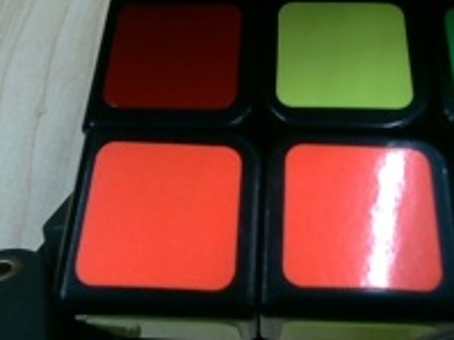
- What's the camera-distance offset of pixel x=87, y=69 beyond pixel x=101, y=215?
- Looks like 11.6 cm.
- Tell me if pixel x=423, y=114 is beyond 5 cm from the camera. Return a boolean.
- True
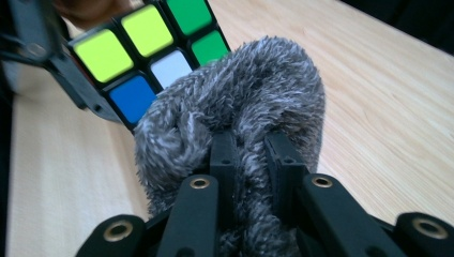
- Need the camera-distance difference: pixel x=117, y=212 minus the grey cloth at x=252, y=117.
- 8.7 cm more distance.
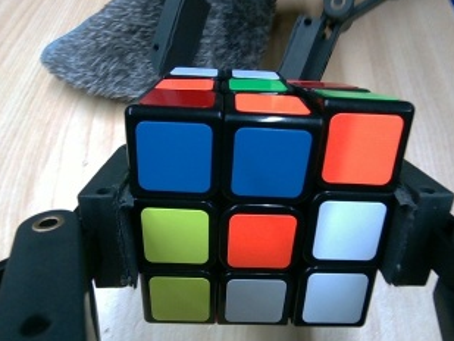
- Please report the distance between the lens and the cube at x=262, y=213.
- Looks like 7.0 cm.
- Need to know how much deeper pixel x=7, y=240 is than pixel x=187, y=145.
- 10.0 cm.
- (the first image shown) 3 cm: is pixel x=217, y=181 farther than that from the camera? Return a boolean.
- True
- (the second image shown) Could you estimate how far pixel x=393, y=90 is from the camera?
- I'd estimate 30.7 cm.
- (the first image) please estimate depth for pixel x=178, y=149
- Somewhere near 6.7 cm.
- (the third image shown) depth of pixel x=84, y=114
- The camera is 20.6 cm from pixel x=84, y=114.
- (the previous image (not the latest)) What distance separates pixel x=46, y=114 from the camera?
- 24.7 cm, roughly.
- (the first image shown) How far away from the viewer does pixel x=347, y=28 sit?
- Depth: 7.3 cm.
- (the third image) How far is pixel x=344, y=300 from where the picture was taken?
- Roughly 7.7 cm from the viewpoint.
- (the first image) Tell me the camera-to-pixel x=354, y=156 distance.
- Maybe 6.4 cm.
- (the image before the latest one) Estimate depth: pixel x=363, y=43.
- Roughly 38.9 cm from the viewpoint.
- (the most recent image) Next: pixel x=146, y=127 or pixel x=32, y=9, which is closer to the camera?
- Pixel x=146, y=127 is closest.
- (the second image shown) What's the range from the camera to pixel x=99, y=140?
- Roughly 22.8 cm.
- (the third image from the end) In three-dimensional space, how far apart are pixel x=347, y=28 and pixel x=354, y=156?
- ~2.1 cm
